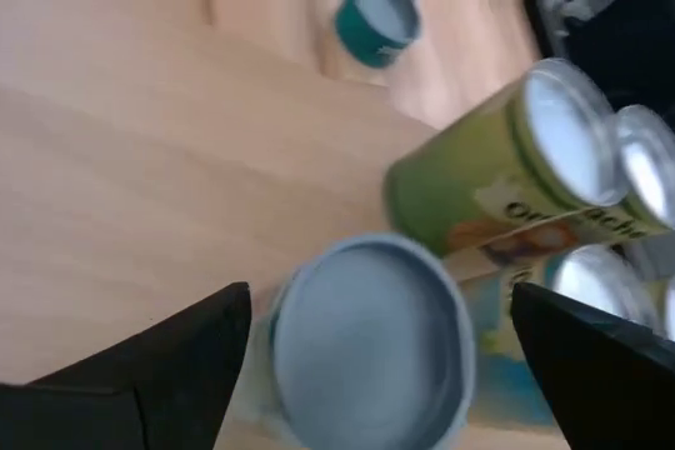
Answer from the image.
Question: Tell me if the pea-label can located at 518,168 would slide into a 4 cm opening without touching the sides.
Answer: No

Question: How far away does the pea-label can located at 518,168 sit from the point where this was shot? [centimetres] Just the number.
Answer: 16.7

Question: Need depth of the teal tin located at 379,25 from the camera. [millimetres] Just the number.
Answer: 304

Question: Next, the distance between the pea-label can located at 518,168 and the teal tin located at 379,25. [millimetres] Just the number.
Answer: 193

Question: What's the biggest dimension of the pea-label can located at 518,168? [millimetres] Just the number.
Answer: 114

